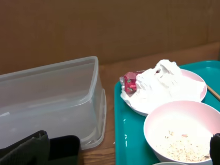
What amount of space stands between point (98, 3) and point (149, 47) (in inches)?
8.79

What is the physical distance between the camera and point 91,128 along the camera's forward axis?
302 mm

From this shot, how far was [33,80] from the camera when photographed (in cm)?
43.4

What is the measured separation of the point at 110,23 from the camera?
558mm

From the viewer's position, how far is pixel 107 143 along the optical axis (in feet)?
1.015

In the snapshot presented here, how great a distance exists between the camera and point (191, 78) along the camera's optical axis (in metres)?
0.385

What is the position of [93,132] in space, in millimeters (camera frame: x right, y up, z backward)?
(-28, -89, -308)

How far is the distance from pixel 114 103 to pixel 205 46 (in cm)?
41.4

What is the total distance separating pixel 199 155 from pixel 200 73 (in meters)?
0.266

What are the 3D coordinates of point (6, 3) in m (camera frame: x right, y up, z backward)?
(-0.311, 0.243, -0.549)

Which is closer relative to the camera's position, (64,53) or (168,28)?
(168,28)

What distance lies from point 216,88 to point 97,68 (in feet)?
0.887

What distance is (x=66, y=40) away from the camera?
59.9cm

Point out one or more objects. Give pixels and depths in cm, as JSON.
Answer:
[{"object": "rice scraps", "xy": [184, 148], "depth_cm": 23.8}, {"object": "crumpled napkin", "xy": [164, 76], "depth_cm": 37.4}]

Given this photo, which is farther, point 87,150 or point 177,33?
point 177,33

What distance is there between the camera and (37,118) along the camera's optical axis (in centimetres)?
27.0

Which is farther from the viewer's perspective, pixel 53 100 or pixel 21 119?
pixel 53 100

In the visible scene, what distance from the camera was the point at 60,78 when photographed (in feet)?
1.407
